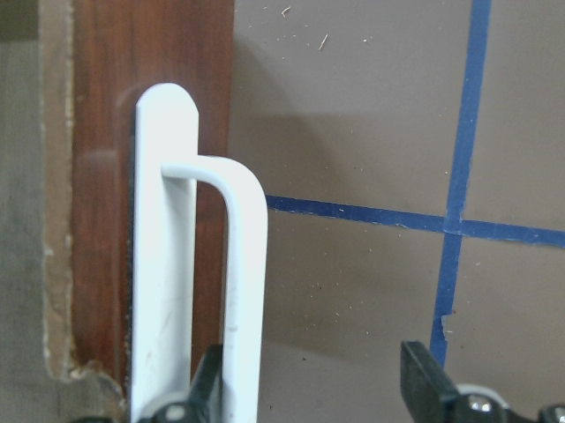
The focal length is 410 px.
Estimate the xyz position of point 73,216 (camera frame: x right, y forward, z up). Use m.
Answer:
(-0.057, 0.112, -0.001)

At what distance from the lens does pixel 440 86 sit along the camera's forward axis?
238mm

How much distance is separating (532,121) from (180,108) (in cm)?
19.0

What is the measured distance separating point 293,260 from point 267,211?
3.9 centimetres

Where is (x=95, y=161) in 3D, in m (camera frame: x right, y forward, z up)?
(-0.053, 0.115, 0.014)

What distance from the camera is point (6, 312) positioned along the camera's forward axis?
0.203 m

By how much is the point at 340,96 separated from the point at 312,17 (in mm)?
55

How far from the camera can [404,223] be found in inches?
9.91

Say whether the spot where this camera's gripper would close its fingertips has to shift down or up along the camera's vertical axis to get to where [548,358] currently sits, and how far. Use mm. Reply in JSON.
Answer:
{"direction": "down", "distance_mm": 23}

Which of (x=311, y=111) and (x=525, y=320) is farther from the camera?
(x=311, y=111)

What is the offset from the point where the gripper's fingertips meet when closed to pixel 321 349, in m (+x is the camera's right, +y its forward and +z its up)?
(0.014, 0.119, -0.035)

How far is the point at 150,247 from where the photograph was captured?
12.8cm

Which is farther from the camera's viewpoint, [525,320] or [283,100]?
[283,100]

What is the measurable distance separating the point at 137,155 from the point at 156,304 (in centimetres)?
4.8

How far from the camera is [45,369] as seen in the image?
7.84 inches

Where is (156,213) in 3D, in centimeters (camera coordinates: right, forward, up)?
(-4.0, 12.8, 0.0)

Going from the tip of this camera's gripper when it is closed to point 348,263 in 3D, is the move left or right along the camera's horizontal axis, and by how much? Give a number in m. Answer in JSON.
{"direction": "right", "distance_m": 0.030}

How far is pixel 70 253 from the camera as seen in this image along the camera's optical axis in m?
0.113

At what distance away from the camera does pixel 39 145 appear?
17.9cm

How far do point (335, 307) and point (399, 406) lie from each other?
0.240 feet

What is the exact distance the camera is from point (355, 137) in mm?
260

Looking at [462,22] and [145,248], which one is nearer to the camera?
[145,248]

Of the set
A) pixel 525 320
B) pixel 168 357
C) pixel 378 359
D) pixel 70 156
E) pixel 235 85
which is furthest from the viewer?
pixel 235 85

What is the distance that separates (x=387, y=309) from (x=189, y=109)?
0.604 ft

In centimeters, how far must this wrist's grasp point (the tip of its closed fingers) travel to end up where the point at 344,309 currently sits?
11.4

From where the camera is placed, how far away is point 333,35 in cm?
26.1

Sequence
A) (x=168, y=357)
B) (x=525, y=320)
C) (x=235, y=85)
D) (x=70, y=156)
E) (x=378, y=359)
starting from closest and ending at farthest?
(x=70, y=156), (x=168, y=357), (x=525, y=320), (x=378, y=359), (x=235, y=85)
